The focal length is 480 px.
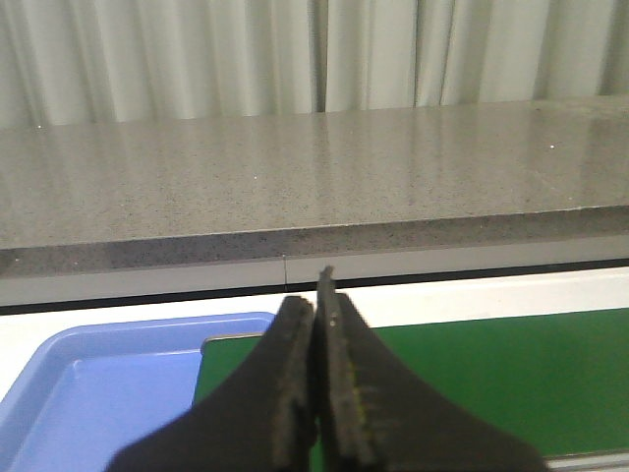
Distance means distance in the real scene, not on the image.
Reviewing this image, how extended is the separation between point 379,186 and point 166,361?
0.387m

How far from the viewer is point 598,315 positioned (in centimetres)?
45.7

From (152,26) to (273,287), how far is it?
76.6 cm

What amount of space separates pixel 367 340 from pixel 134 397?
45.7cm

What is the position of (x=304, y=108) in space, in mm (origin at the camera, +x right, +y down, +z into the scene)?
(-28, -265, 1212)

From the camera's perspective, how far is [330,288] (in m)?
0.120

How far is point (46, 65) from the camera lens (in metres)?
1.091

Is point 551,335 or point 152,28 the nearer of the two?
point 551,335

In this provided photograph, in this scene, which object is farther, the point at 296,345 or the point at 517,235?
the point at 517,235

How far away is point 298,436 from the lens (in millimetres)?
76

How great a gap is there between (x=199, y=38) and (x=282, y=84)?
0.719 ft

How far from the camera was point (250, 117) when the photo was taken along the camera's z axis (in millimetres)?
1179

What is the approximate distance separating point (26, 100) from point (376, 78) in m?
0.846

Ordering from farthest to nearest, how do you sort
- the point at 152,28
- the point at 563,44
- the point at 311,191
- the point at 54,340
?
the point at 563,44, the point at 152,28, the point at 311,191, the point at 54,340

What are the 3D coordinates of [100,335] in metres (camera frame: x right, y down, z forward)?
(-0.232, 0.132, 0.526)

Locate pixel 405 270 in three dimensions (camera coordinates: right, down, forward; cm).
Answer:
(12.1, 7.6, 64.8)

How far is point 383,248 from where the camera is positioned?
626 millimetres

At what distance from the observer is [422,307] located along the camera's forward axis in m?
0.606

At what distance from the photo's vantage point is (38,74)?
1.100 meters

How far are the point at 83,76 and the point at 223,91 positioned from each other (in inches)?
12.80

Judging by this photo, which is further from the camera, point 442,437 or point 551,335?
point 551,335

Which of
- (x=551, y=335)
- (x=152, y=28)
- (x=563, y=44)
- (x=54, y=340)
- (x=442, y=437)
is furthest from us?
(x=563, y=44)

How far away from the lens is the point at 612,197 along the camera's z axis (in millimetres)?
637
